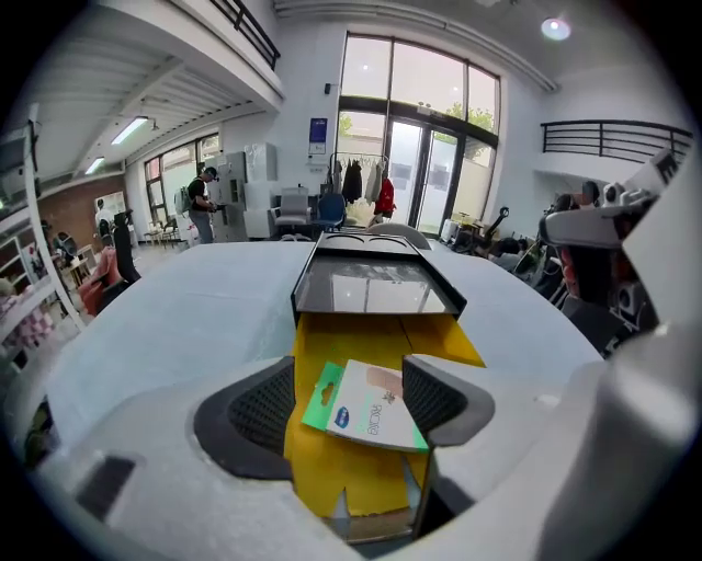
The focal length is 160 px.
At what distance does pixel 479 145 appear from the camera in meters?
2.500

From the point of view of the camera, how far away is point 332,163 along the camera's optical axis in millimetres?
2705

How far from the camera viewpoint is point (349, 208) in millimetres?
3458

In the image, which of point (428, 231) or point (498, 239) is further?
point (428, 231)

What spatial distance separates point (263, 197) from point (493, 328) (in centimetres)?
322.3

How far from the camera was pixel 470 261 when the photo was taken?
21.40 inches

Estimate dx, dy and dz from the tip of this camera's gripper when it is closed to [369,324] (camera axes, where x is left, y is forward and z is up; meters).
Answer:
(-0.020, 0.133, -0.021)

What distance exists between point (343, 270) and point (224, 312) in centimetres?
21.9

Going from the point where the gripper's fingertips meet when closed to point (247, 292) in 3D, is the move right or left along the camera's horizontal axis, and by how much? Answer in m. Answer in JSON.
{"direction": "left", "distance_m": 0.211}

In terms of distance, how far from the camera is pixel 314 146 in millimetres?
2521

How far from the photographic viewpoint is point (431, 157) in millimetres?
2812

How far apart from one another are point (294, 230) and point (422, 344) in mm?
2898

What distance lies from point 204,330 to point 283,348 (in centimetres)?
13.8

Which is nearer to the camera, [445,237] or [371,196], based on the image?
[371,196]

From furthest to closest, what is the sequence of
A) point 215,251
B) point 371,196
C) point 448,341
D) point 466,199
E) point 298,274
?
point 466,199 > point 371,196 > point 215,251 > point 298,274 > point 448,341

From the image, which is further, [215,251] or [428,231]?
[428,231]

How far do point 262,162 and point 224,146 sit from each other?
1.245 m

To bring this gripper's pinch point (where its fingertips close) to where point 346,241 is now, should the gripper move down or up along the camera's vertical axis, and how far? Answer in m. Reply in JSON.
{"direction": "up", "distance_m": 0.127}

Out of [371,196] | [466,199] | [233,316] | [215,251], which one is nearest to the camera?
[233,316]

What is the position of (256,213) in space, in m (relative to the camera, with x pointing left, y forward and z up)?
(1.691, 2.634, 1.131)

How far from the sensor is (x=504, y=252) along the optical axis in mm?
2156

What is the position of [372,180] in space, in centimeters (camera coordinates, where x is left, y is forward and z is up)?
(-37.5, 257.0, 163.1)

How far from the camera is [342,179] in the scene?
273.4cm

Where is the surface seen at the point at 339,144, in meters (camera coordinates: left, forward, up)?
(0.209, 2.698, 2.558)

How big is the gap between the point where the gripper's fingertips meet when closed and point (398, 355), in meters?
0.116

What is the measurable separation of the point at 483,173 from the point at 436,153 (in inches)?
49.93

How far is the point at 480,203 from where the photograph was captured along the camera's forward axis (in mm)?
3138
